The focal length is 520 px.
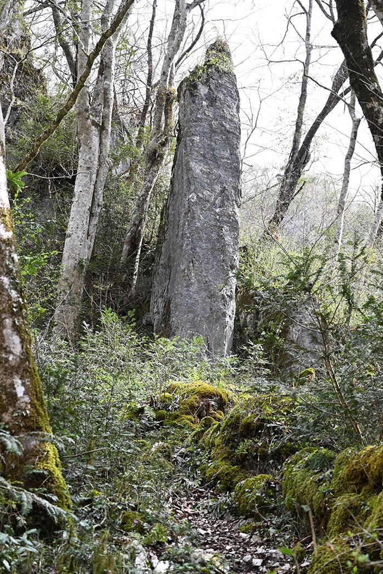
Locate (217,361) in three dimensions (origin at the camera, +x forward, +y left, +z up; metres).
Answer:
(7.87, -0.40, -1.13)

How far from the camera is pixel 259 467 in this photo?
4.37 m

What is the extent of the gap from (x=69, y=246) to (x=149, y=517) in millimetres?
7155

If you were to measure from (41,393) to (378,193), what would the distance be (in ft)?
56.0

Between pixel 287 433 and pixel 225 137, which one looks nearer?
pixel 287 433

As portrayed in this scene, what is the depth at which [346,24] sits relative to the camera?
5.43 metres

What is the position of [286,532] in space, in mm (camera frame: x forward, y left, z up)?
(3433, -629, -1620)

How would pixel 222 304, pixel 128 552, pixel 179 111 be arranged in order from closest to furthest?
pixel 128 552 < pixel 222 304 < pixel 179 111

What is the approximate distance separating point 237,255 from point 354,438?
21.5 feet

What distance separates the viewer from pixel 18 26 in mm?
14401

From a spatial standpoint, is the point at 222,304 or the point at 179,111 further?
the point at 179,111

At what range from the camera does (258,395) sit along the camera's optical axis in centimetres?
486

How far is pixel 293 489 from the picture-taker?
353cm

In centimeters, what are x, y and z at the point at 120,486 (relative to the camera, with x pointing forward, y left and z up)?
(346, 47, -132)

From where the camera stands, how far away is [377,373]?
3.64 m

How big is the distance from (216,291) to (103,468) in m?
5.74

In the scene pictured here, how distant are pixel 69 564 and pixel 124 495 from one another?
107 cm

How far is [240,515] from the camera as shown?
12.9ft

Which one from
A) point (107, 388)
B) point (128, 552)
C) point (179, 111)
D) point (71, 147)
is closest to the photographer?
point (128, 552)

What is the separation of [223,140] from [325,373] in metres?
7.18

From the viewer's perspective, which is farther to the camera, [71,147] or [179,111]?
[71,147]

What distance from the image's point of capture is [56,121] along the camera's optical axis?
219 inches

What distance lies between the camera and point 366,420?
3484 mm
